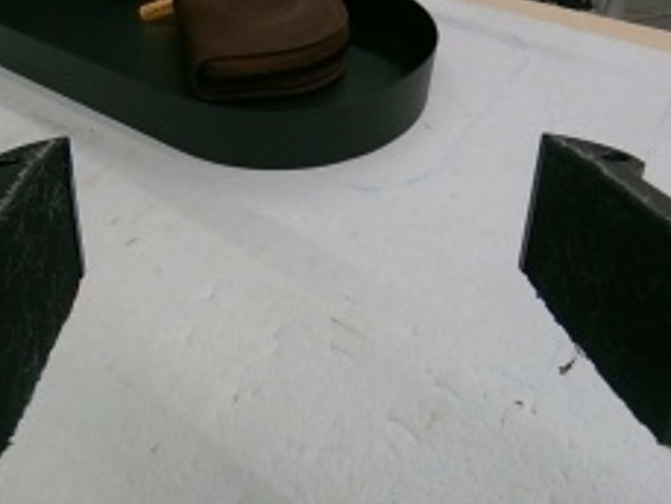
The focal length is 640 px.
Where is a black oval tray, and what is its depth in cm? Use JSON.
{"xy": [57, 24], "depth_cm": 39.8}
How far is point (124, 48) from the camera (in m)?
0.370
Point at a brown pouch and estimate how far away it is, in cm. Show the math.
Pixel: (262, 13)
Edges: (185, 38), (346, 26)
Apparent size = √((346 − 185)² + (38 − 26)²) = 161 px
True size ≈ 8.1 cm
Depth = focal length × true size / apparent size = 640 × 8.1 / 161 = 32.2 cm
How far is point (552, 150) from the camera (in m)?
0.101
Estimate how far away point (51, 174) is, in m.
0.098
